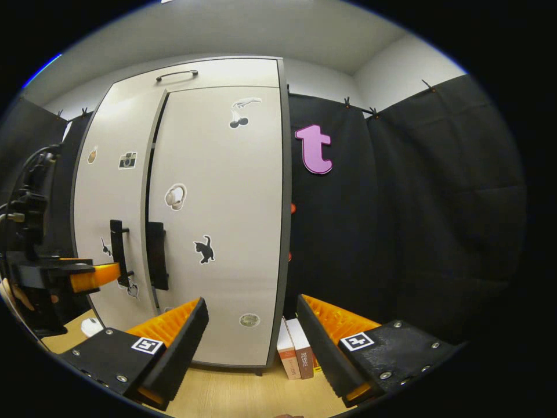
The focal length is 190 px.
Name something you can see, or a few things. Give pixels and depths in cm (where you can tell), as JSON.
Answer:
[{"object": "cabinet", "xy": [220, 232], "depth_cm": 30.4}, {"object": "wooden floor", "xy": [225, 395]}]

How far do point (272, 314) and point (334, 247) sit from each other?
586mm

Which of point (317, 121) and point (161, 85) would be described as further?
point (317, 121)

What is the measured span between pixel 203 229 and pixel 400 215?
0.897m

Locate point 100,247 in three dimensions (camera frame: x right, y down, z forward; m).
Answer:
(-0.371, 0.091, 0.244)

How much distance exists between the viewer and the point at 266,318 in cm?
31.8

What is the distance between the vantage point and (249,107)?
1.039 ft

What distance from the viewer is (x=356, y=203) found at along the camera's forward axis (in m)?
0.872

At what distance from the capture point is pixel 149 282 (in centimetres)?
26.9

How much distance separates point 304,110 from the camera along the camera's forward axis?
88.9 cm

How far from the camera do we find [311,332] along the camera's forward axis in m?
0.097

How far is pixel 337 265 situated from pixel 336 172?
0.512 metres

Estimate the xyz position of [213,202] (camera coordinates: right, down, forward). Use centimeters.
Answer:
(-11.1, -1.3, 30.2)

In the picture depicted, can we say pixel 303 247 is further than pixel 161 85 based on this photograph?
Yes

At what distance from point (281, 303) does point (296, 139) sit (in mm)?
790

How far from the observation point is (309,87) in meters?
1.235

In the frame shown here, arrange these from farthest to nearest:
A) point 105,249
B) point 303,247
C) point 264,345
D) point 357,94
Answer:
point 357,94 → point 303,247 → point 264,345 → point 105,249

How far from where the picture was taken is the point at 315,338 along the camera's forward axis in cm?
8.8
